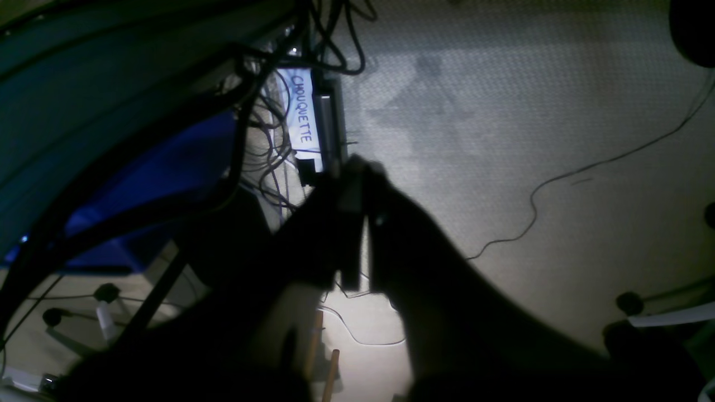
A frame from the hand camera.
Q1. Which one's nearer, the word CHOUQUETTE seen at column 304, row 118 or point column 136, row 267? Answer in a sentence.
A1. From the camera's viewpoint, the closer of the word CHOUQUETTE seen at column 304, row 118 and point column 136, row 267 is point column 136, row 267.

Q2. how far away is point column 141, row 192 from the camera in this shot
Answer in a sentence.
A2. The distance between the lens and point column 141, row 192 is 5.5 inches.

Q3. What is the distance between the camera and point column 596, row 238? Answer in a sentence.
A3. Along the camera's viewing axis, point column 596, row 238 is 31.0 inches out.

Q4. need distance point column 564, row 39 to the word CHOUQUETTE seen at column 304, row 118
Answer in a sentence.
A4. From point column 564, row 39 to the word CHOUQUETTE seen at column 304, row 118 it is 19.9 inches.

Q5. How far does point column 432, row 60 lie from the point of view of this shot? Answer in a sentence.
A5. Looking through the camera, point column 432, row 60 is about 22.8 inches away.

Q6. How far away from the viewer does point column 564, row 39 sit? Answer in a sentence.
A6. The estimated depth of point column 564, row 39 from the camera is 21.6 inches.

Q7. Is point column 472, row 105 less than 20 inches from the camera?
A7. no

